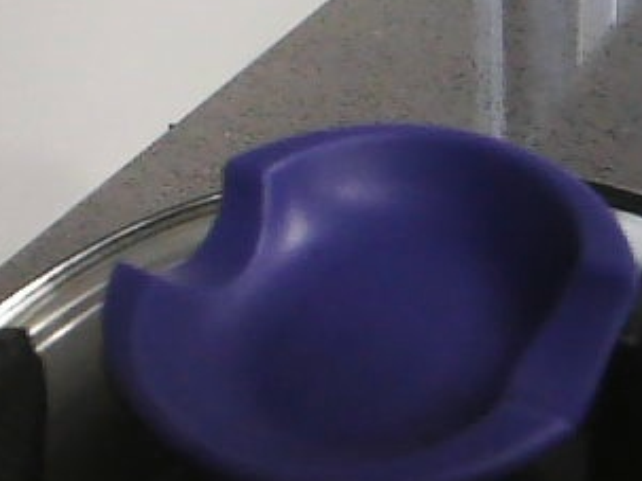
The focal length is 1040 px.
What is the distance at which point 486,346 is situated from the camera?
0.129 metres

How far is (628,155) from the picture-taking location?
0.455m

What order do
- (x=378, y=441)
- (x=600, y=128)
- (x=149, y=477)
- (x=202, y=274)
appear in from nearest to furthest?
1. (x=378, y=441)
2. (x=202, y=274)
3. (x=149, y=477)
4. (x=600, y=128)

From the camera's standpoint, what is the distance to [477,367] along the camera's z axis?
12.6 centimetres

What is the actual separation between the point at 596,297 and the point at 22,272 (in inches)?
13.46

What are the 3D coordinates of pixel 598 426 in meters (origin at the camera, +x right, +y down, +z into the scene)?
(0.028, 0.019, 0.109)

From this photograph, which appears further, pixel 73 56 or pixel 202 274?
pixel 73 56

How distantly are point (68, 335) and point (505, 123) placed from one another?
12.81 inches

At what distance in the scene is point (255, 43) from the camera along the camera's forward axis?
552mm

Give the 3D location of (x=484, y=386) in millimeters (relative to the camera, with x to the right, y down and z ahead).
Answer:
(19, 17, 123)

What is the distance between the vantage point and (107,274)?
0.208m

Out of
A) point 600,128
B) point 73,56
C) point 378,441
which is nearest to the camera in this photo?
point 378,441

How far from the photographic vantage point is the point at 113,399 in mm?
192

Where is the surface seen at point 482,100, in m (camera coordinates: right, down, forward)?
(0.078, -0.067, 0.499)

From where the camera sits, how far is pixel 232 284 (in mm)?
138

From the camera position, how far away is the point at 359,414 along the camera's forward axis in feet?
0.403

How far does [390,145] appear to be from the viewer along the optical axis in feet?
0.483

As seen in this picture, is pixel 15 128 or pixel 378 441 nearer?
pixel 378 441

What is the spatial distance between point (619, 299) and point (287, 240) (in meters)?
0.046

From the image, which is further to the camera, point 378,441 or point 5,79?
point 5,79

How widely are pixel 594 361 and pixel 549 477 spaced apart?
0.034 metres

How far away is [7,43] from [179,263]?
0.294 metres
